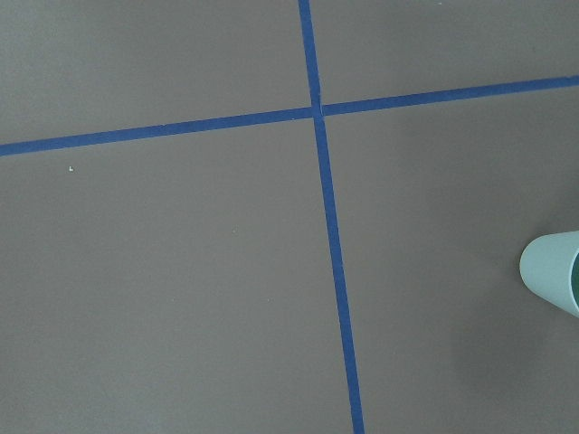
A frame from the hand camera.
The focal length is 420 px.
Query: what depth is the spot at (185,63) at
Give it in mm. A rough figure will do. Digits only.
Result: 376
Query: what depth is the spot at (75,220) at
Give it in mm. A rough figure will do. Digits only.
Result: 375
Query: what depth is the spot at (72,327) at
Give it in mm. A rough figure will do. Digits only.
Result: 376
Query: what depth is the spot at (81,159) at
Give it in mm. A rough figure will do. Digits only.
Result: 375
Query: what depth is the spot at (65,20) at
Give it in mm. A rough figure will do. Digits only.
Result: 373
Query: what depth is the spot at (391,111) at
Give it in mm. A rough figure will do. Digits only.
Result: 380
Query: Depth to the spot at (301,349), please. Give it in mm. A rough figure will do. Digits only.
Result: 381
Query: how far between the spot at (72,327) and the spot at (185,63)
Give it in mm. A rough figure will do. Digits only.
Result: 257
